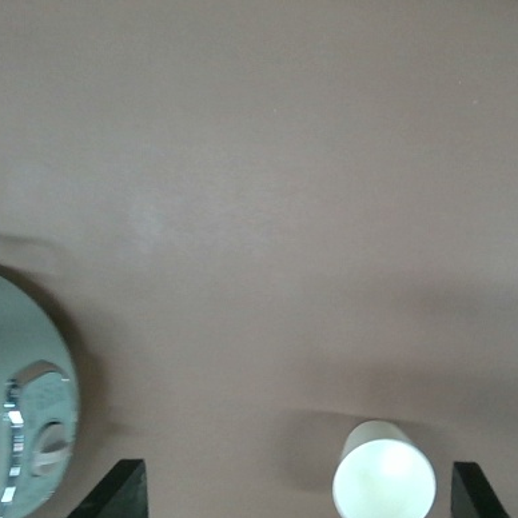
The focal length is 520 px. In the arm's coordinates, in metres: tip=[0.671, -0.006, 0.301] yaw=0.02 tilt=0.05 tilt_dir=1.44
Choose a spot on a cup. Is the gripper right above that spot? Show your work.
Cup: at (383, 479)
Spot straight below the gripper: (318, 351)
Error right in the image ≈ 0.051 m
Error up in the image ≈ -0.090 m
Image right, in the arm's axes = (cos(yaw), sin(yaw)) = (cos(0.02), sin(0.02)) = (1.000, 0.020)
Image up, in the arm's axes = (-sin(yaw), cos(yaw)) = (-0.020, 1.000)
Move = error right × image right + error up × image up = 0.051 × (1.000, 0.020) + (-0.090) × (-0.020, 1.000) = (0.053, -0.089) m
New position = tip + move = (0.671, -0.006) + (0.053, -0.089) = (0.724, -0.095) m
Length of the move = √(0.053² + (-0.089)²) = 0.104 m
Lined up (within 0.02 m)? 0.104 ≥ 0.02, so no
